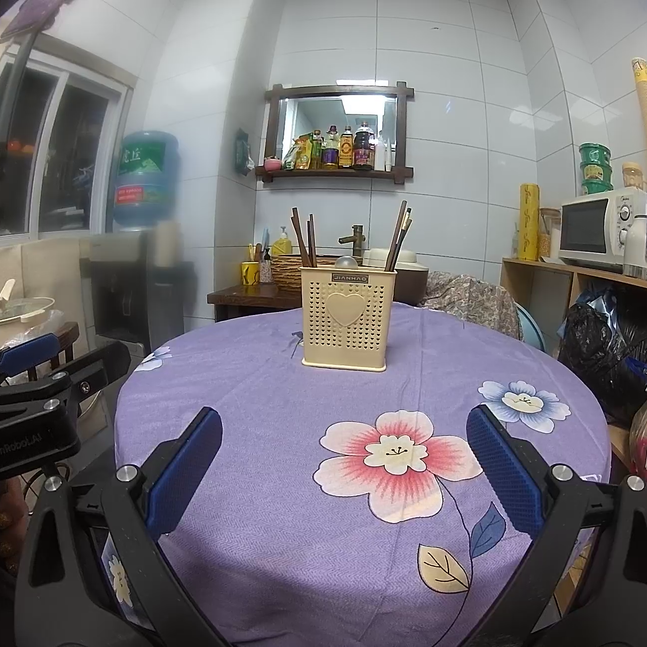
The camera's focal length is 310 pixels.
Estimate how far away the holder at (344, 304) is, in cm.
46.9
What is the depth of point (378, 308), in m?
0.446
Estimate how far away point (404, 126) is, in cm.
127.1
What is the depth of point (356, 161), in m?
1.261
